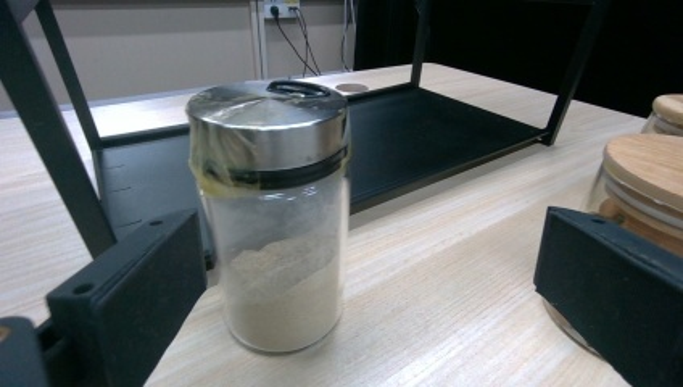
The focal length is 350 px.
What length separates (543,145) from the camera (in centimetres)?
38.5

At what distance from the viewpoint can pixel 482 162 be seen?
337mm

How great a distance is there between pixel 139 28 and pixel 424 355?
1.744 metres

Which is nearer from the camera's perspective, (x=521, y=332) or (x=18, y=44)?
(x=18, y=44)

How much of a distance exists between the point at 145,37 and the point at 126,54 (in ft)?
0.347

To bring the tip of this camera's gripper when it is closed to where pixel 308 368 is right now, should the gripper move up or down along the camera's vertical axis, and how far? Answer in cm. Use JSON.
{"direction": "down", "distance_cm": 7.1}

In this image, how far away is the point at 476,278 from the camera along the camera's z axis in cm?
20.8

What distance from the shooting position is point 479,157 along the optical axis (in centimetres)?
32.1

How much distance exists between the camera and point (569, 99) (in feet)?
1.133

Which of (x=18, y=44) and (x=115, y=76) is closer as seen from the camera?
(x=18, y=44)

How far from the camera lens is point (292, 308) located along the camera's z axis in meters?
0.146

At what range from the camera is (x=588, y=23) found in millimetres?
312

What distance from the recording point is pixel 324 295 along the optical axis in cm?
15.3

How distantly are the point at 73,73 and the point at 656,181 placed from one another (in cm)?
40.3

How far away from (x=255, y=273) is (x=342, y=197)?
0.044m

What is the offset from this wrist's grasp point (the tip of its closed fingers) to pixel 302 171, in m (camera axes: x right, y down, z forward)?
(-0.023, -0.015, 0.002)

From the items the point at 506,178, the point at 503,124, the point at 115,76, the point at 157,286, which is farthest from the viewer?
the point at 115,76

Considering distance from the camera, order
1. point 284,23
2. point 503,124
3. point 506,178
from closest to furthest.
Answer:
point 506,178, point 503,124, point 284,23

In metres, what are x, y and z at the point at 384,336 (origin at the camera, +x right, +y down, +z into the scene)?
(0.021, 0.070, 0.172)

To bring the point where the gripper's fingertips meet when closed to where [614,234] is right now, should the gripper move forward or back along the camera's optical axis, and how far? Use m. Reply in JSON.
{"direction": "back", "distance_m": 0.041}

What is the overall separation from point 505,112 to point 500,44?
25.26 inches

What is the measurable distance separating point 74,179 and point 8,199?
18.9 centimetres

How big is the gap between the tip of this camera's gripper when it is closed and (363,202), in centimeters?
13.8

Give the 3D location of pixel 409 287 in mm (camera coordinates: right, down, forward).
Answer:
(39, 54, 200)

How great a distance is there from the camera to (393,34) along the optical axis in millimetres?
1427

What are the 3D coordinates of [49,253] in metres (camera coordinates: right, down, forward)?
(-0.181, 0.037, 0.215)

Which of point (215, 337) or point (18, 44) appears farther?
point (215, 337)
